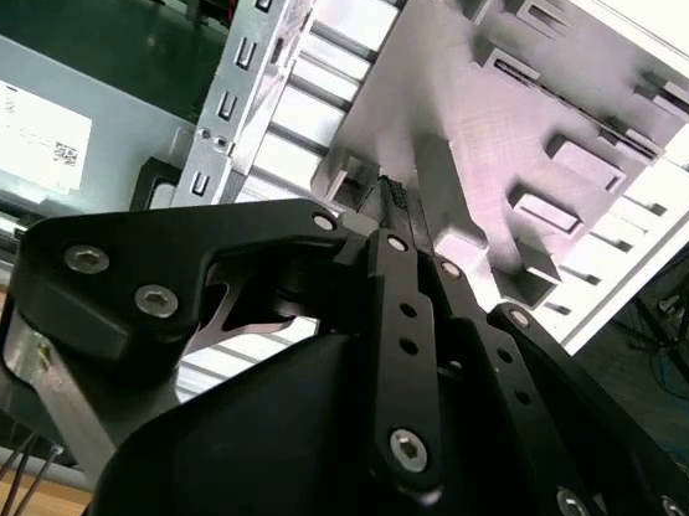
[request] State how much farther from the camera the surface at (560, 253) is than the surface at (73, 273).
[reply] 13 in
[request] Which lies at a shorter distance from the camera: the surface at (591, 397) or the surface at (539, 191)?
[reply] the surface at (591, 397)
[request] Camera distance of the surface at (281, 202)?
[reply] 5 in
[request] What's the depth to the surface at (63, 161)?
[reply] 9 in
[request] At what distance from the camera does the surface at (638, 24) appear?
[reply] 12 in
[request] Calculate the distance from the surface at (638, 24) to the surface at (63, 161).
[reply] 14 in
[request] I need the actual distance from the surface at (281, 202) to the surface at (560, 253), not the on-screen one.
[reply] 14 in
